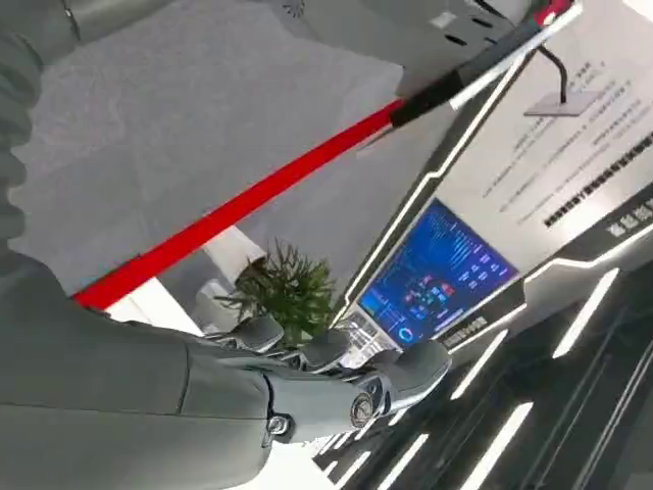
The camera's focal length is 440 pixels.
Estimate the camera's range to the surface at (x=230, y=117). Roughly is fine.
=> 217 cm.
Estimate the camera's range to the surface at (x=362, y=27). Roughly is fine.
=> 98 cm.
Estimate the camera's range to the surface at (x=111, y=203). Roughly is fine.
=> 197 cm.
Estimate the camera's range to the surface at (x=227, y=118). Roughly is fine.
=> 216 cm.
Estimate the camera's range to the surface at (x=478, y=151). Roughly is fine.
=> 610 cm.
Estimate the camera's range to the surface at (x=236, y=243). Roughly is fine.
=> 262 cm.
